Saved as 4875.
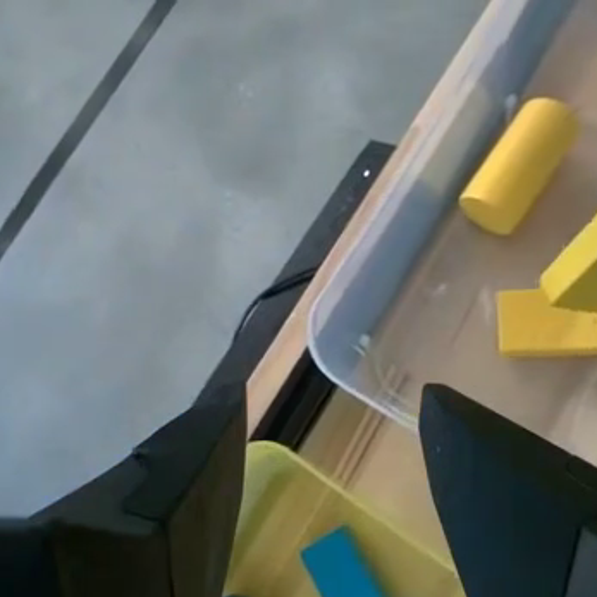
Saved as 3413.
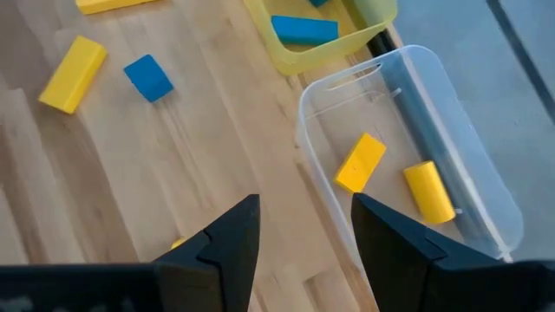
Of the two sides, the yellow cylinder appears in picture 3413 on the right.
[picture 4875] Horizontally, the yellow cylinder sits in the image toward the right.
